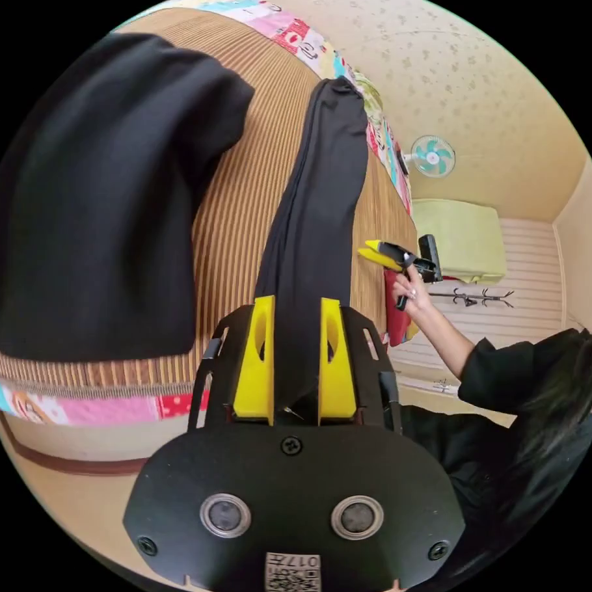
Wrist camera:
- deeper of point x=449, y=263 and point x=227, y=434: point x=449, y=263
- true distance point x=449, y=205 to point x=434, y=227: 0.36 m
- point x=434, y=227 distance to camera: 1.57 m
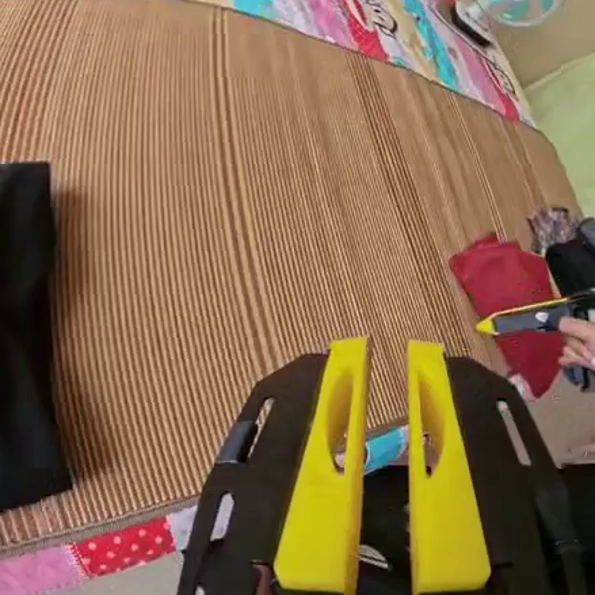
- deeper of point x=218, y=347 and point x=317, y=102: point x=317, y=102
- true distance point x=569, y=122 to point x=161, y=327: 2.11 m
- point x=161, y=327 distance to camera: 0.39 m
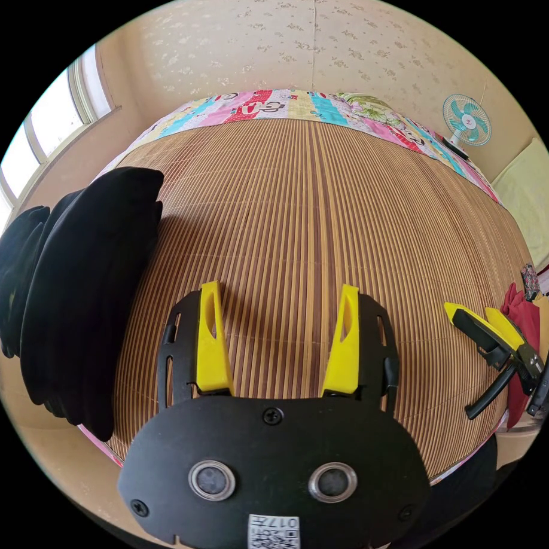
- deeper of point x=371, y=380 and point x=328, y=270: point x=328, y=270
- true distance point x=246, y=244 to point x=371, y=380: 0.16 m
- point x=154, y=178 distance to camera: 0.16 m
